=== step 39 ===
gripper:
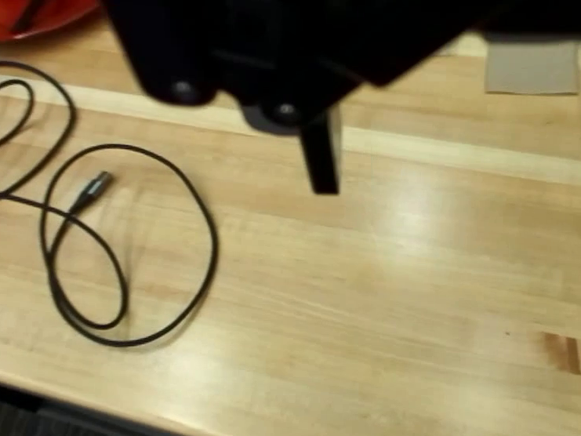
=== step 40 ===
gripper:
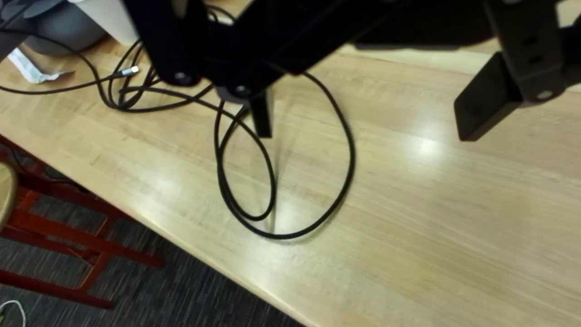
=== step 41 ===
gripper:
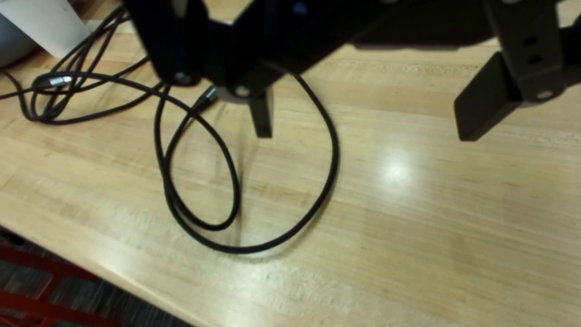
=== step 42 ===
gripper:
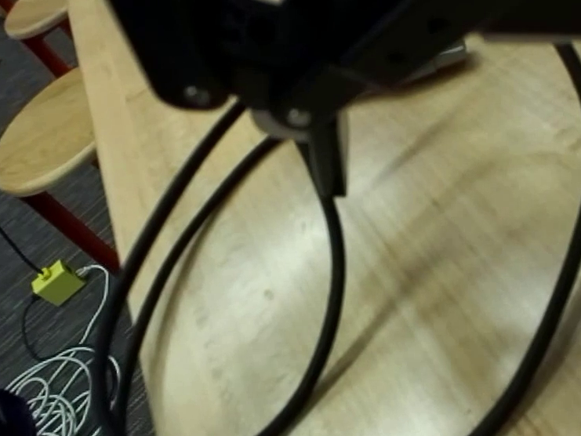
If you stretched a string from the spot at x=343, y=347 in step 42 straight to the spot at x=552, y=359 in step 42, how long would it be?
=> 6.4 cm
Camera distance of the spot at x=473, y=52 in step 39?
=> 47.2 cm
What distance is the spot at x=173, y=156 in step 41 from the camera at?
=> 28.3 cm
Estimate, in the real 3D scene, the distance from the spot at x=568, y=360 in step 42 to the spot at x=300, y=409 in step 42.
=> 8.0 cm
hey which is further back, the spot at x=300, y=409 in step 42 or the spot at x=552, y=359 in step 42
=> the spot at x=300, y=409 in step 42
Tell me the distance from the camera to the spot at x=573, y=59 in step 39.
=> 44.7 cm
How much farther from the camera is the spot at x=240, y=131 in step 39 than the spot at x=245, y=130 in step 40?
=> 17.2 cm
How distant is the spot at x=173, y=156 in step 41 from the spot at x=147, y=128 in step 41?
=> 4.8 cm
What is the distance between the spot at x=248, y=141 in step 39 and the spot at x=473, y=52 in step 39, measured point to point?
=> 20.1 cm
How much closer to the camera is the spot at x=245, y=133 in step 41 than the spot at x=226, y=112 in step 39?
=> 21.2 cm
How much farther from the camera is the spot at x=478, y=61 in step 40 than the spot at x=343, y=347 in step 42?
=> 8.0 cm
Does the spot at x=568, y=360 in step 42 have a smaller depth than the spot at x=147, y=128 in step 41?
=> yes
